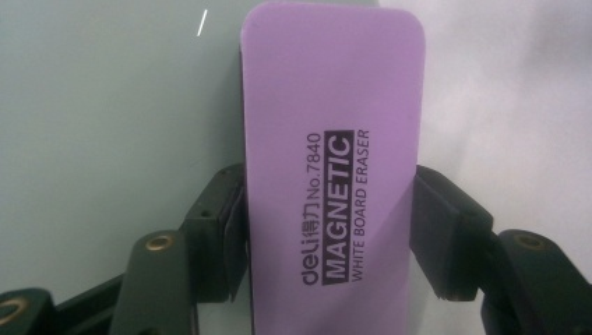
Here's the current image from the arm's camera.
Give a pixel on the eraser, and its distance along the optical axis in mm.
(x=334, y=168), 77 millimeters
